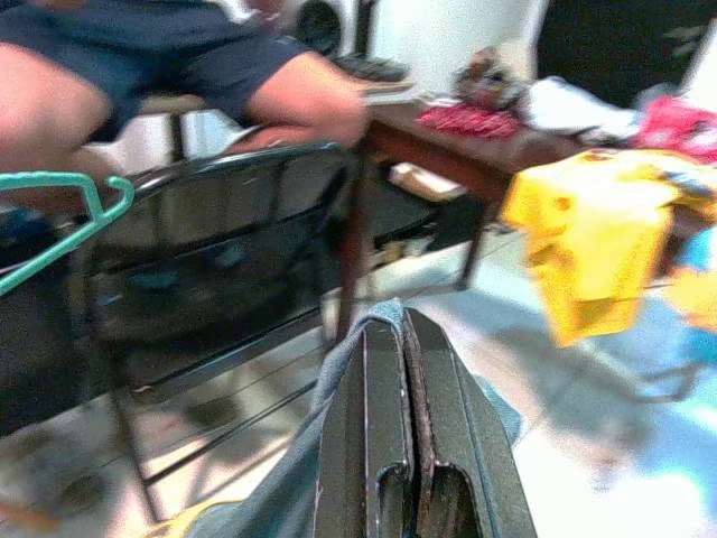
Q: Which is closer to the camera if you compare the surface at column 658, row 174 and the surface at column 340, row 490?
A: surface at column 340, row 490
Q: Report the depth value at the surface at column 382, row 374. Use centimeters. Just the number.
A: 7.9
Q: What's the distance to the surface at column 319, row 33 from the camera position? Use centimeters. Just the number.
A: 94.1
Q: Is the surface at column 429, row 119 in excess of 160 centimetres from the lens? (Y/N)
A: N
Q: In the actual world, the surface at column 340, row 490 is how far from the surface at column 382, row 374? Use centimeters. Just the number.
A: 2.0
